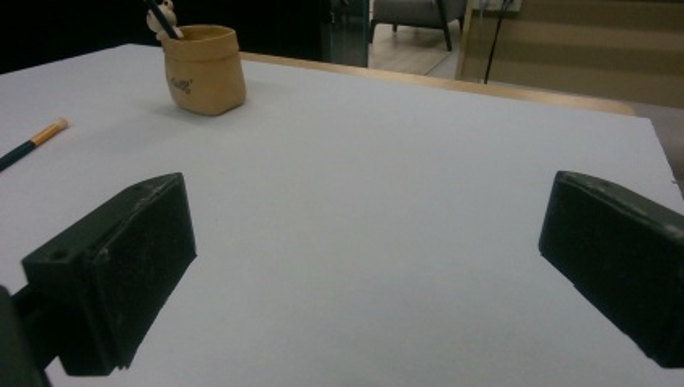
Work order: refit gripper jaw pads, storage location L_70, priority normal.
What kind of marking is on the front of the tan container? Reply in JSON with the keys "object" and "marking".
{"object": "tan container", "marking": "dark script-like lettering"}
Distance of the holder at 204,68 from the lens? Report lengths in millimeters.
approximately 344 mm
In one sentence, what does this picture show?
A robot gripper's two dark jaws are open over a mostly bare white tabletop, with a tan pot and a brush-like stick towards the far left.
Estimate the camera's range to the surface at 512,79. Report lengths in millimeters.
approximately 1460 mm
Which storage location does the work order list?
L_70
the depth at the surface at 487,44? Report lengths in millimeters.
approximately 1430 mm
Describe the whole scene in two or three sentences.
Two dark gripper jaws reach in from the left and right over a large white table surface. A tan pot with a dark stick and a small figure at its top stands near the far left edge, and a dark and orange stick with a pale tip lies at the left. Beyond the table, part of a grey chair can be seen on a light floor.
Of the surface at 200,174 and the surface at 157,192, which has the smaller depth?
the surface at 157,192
